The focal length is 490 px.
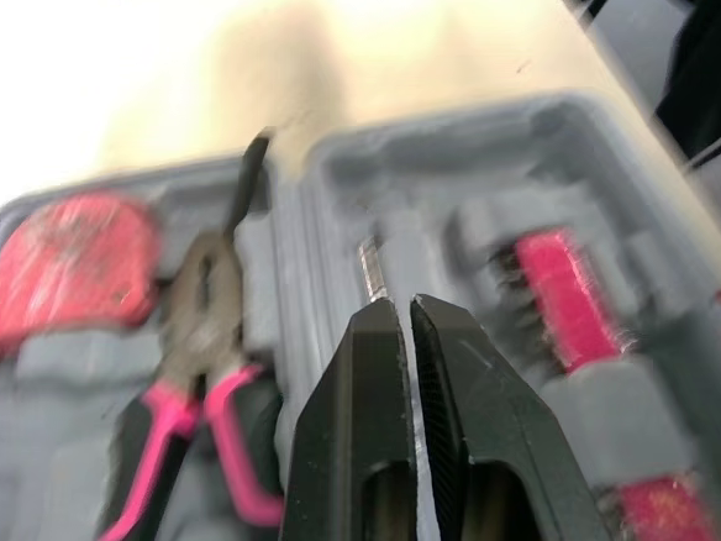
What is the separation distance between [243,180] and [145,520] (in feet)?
0.38

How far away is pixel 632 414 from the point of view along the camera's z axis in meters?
0.13

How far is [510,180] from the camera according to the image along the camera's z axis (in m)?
0.18

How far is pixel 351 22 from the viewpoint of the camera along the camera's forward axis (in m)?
0.26

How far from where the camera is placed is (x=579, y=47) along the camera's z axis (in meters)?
0.23

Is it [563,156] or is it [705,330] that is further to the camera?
[563,156]

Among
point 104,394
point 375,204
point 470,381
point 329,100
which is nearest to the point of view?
point 470,381

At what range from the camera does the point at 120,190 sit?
192 mm

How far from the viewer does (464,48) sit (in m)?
0.24

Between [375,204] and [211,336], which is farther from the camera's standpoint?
[375,204]

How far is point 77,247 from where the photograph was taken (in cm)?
17.5

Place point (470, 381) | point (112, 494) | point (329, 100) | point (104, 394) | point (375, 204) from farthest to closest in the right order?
1. point (329, 100)
2. point (375, 204)
3. point (104, 394)
4. point (112, 494)
5. point (470, 381)

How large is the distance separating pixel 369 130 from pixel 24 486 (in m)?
0.16

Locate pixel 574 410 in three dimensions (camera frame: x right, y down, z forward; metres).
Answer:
(0.057, 0.038, 0.129)

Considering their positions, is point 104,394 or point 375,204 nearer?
point 104,394

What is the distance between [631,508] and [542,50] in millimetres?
199

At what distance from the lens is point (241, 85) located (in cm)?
23.9

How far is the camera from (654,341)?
142mm

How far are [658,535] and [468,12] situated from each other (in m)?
0.24

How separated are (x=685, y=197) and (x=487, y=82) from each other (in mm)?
96

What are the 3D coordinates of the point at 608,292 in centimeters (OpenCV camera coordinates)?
(7.6, 0.7, 14.8)

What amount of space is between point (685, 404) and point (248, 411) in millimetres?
122

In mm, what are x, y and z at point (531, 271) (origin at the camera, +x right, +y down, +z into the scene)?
(54, 0, 151)
